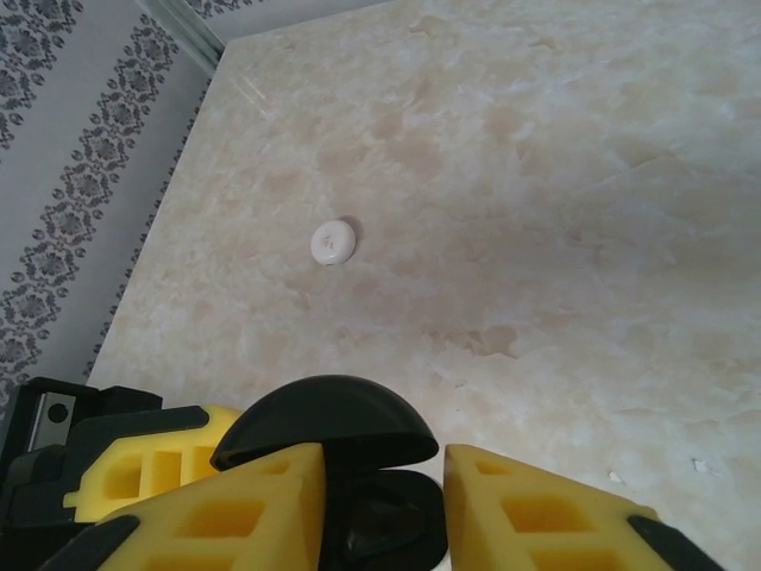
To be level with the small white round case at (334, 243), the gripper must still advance 37.9cm.
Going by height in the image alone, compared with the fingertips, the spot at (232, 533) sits lower.
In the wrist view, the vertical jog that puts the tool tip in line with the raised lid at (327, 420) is 0.9cm up.
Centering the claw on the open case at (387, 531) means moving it 0.1cm right and 1.0cm down.
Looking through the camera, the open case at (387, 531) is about 9.1cm away.
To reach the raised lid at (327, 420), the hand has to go left.
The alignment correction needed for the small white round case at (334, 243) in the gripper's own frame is 4.6cm left and 9.1cm down.
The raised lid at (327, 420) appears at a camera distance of 9.3cm.
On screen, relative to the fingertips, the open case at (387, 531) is lower.
